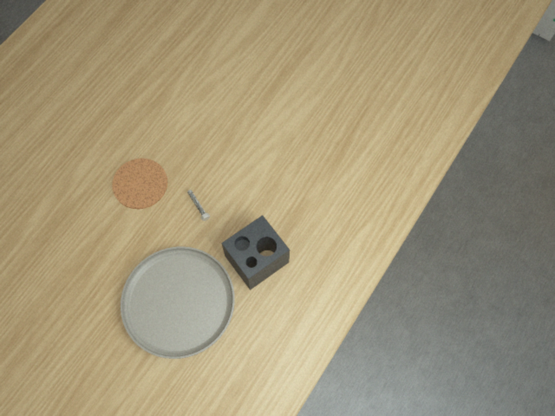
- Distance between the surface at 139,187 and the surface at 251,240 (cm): 22
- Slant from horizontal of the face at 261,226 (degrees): 0
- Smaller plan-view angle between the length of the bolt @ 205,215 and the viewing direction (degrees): 32
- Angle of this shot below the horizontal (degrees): 68
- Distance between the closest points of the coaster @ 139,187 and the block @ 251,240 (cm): 14
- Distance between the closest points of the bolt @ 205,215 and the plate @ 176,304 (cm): 5
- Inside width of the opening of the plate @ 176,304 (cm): 16
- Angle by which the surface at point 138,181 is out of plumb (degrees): 90
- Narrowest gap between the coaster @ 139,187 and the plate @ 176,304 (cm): 8
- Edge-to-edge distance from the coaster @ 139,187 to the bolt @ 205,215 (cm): 4
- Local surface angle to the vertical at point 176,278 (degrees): 90
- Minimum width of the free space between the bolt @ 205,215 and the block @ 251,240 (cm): 7
